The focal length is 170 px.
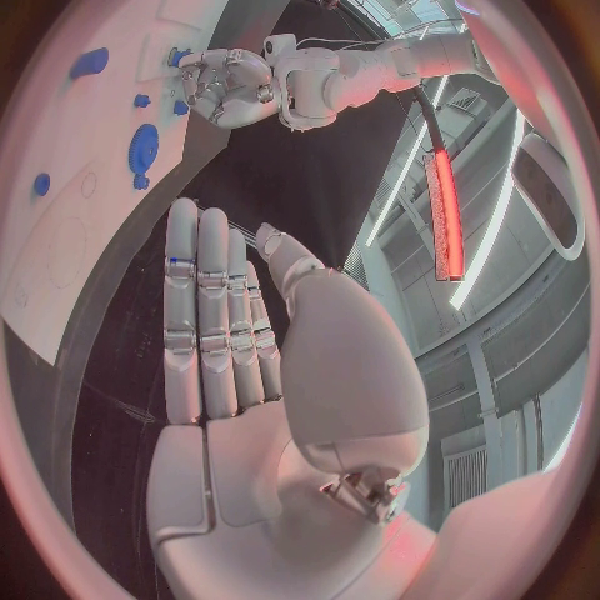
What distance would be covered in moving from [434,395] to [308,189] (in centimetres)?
253.5

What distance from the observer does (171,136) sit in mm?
211

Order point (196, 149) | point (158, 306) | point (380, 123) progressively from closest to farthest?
1. point (196, 149)
2. point (158, 306)
3. point (380, 123)

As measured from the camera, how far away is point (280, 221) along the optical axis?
1142 millimetres

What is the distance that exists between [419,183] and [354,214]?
104.28 inches

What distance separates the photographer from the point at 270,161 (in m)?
0.929

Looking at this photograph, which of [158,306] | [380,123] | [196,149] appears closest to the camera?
[196,149]

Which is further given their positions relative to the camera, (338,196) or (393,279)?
(393,279)

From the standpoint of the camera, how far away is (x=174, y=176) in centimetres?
29.8

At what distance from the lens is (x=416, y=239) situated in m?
2.405

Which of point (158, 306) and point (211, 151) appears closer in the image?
point (211, 151)

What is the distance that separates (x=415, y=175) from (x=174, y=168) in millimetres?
3998

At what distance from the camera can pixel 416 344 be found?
2.161 metres

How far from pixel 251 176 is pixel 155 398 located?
1099 millimetres

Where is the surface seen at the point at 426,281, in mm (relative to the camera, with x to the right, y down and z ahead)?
(2154, -228, 2254)

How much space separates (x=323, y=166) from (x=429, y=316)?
237.0cm

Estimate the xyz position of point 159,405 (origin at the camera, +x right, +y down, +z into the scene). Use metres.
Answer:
(-0.577, 0.363, 0.523)

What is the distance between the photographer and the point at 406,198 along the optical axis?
2232 millimetres

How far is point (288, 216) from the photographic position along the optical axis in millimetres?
1140

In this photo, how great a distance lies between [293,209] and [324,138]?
0.457 meters

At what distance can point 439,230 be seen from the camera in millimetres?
429

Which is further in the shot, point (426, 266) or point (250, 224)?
point (426, 266)

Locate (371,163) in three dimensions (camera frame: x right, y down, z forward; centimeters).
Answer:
(60.1, -85.2, 107.4)
